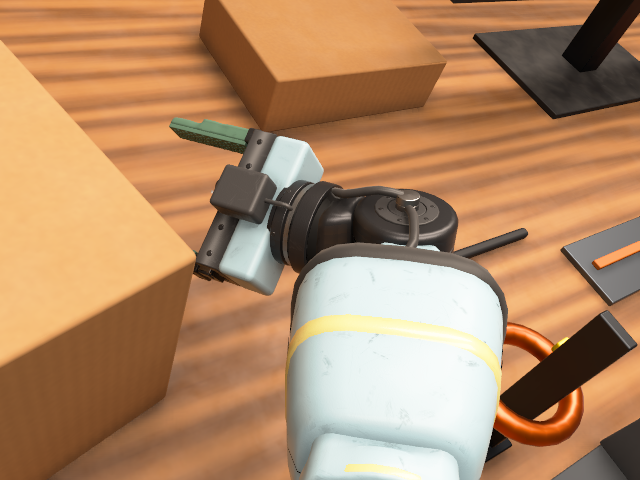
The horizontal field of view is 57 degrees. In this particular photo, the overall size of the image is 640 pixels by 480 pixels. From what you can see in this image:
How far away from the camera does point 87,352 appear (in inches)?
14.38

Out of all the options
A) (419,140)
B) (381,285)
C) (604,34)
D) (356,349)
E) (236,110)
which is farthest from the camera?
(604,34)

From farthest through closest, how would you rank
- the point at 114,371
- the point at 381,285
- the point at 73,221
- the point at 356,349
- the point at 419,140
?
the point at 419,140
the point at 114,371
the point at 73,221
the point at 381,285
the point at 356,349

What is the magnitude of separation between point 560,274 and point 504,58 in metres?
0.50

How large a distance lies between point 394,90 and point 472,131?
162mm

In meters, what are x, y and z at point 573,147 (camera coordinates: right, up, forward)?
(0.435, 0.159, 1.018)

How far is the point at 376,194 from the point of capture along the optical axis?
387mm

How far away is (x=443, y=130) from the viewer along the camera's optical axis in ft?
3.07

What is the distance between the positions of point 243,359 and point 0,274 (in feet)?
0.96

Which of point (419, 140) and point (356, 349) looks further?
point (419, 140)

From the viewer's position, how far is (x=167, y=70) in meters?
0.83

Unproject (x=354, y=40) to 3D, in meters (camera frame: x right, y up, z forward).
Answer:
(0.050, 0.287, 0.854)

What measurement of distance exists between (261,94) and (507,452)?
521mm

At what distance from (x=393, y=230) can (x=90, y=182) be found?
20.2 centimetres

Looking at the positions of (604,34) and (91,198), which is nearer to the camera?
(91,198)

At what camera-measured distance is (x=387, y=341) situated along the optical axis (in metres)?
0.26

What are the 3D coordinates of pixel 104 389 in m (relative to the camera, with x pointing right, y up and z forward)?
(-0.155, -0.107, 0.425)

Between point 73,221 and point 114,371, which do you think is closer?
point 73,221

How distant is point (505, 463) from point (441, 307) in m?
0.40

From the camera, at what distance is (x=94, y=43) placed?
0.82 metres

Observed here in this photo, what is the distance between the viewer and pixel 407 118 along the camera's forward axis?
92.9 cm

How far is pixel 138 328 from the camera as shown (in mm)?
394

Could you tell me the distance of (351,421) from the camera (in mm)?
239
